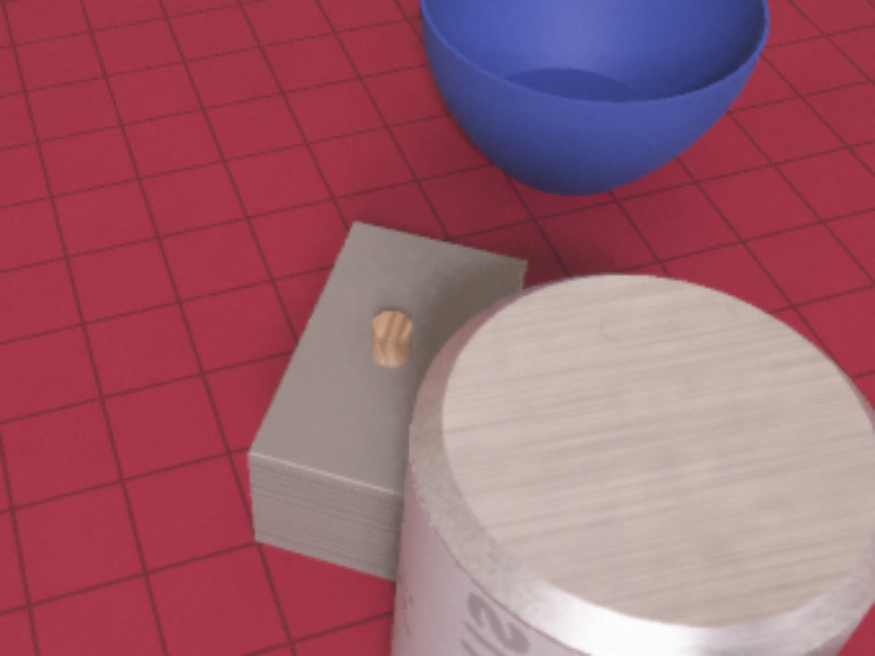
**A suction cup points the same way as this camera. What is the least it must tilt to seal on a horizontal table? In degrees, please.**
42°

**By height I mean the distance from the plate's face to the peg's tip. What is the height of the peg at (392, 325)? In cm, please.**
0.9 cm

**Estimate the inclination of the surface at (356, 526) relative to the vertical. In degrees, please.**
0°

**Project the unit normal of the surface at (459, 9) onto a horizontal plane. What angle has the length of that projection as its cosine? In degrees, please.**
20°

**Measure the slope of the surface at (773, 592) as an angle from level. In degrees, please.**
0°

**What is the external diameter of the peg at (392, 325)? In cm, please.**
0.9 cm

